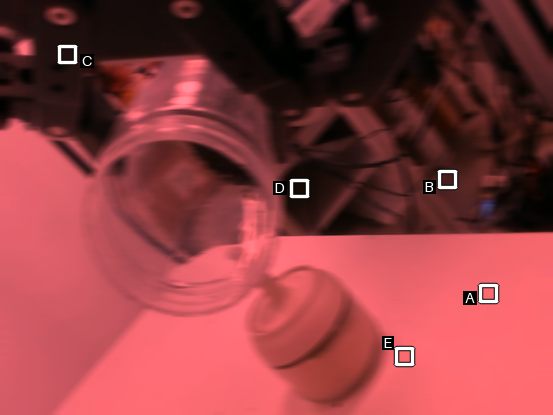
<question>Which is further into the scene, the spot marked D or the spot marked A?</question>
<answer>Comparing the spot marked A and the spot marked D, the more distant object is the spot marked D.</answer>
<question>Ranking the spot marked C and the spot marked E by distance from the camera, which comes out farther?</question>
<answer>Of the spot marked C and the spot marked E, the one sitting further away is the spot marked E.</answer>
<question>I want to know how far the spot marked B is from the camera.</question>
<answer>The spot marked B sits 157.3 cm from the camera.</answer>
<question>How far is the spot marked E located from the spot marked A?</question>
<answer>Measured in 3D, the distance from the spot marked E to the spot marked A is 7.4 cm.</answer>
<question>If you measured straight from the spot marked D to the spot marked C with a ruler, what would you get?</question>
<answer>Going straight from the spot marked D to the spot marked C covers 149.3 cm.</answer>
